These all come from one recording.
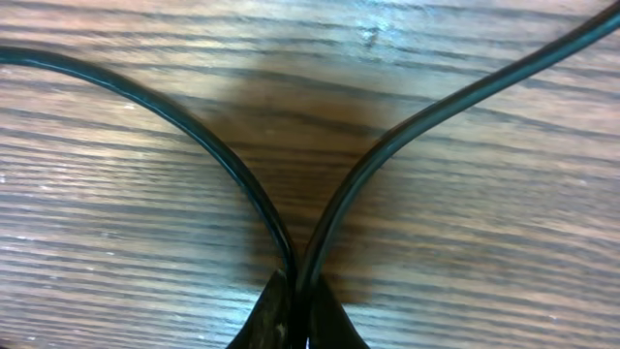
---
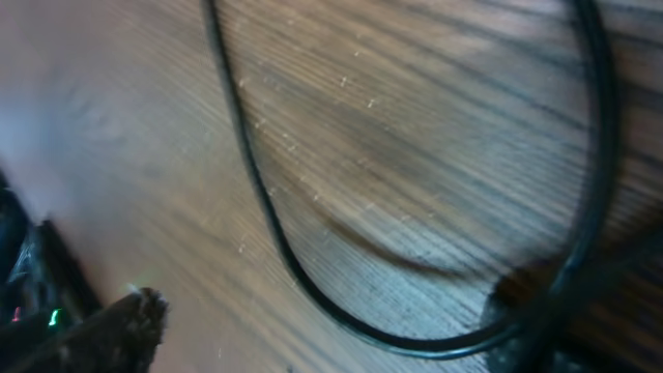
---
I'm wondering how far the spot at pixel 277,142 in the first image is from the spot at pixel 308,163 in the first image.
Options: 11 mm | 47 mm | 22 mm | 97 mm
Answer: 11 mm
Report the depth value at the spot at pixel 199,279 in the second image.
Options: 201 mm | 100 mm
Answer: 201 mm
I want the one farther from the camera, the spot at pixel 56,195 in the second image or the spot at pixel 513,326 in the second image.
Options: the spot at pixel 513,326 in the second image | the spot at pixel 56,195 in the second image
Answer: the spot at pixel 56,195 in the second image
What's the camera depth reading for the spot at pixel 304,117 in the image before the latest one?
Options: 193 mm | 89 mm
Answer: 89 mm
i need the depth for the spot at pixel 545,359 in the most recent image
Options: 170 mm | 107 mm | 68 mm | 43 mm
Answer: 68 mm
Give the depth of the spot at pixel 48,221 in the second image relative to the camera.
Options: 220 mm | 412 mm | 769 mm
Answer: 412 mm
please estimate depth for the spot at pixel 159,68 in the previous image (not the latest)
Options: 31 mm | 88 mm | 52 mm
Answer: 88 mm
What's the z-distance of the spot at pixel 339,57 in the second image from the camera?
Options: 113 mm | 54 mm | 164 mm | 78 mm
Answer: 113 mm
